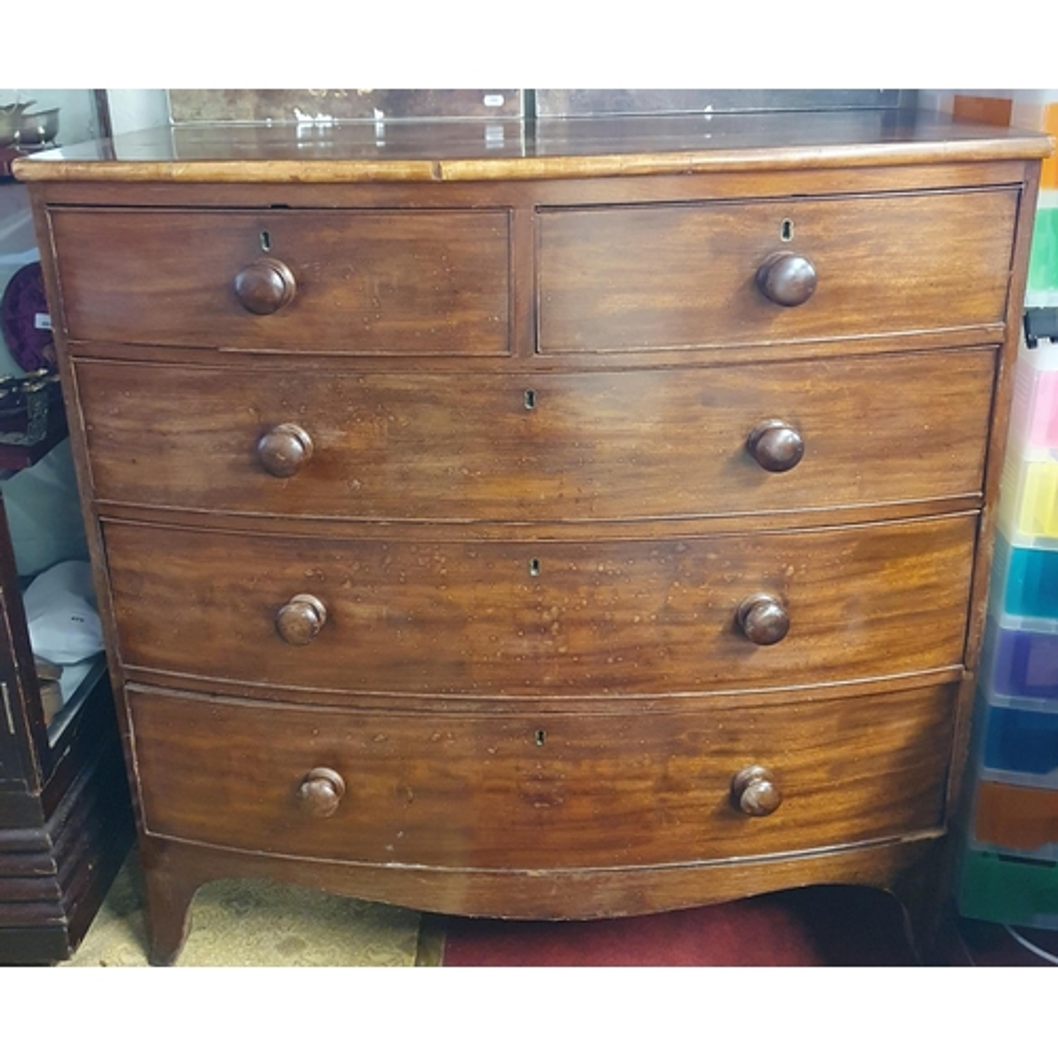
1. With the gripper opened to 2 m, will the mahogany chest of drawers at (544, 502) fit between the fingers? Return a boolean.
true
